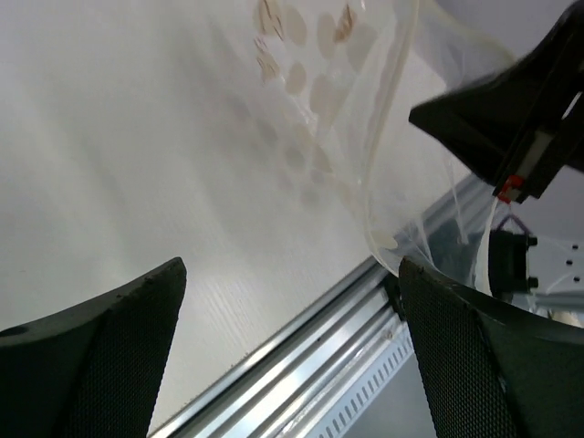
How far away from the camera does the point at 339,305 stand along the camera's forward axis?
17.22 inches

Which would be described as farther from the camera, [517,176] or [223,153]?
[223,153]

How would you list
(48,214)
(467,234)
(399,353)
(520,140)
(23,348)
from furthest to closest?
1. (467,234)
2. (399,353)
3. (48,214)
4. (520,140)
5. (23,348)

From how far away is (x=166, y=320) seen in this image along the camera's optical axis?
128mm

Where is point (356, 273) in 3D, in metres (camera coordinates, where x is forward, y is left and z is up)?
(0.459, -0.084, -0.072)

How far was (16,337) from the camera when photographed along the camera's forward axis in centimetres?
7.0

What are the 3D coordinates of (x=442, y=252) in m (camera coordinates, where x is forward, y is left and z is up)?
(0.539, -0.229, -0.054)

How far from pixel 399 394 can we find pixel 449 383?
43.2 cm

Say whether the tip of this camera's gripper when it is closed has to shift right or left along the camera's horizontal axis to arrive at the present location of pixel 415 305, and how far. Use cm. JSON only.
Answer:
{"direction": "right", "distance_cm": 4.8}

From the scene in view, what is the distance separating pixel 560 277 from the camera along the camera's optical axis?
0.375m

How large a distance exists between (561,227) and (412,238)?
1.213ft

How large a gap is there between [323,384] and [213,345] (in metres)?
0.150

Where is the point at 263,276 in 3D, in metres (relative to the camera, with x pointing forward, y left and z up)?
(0.379, 0.030, -0.062)

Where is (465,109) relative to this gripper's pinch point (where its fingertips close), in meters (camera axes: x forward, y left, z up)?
(0.075, -0.112, 0.085)

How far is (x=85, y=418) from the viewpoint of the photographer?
8.0 centimetres

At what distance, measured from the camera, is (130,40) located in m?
0.323

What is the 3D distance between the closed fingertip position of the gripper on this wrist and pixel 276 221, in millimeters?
247

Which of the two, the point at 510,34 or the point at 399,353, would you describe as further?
the point at 510,34

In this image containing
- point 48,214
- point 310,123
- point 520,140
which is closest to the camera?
point 520,140

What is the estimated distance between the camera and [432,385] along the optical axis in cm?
11.4

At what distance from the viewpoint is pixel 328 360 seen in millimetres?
417

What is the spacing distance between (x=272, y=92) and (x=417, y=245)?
30.5 centimetres

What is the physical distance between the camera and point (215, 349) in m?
0.341

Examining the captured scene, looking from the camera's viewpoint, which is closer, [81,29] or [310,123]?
[81,29]

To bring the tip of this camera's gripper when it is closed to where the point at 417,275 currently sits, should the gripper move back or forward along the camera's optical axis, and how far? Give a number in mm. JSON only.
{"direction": "back", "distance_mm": 21}

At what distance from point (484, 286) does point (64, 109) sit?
477 millimetres

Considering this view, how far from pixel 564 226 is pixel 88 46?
2.630 ft
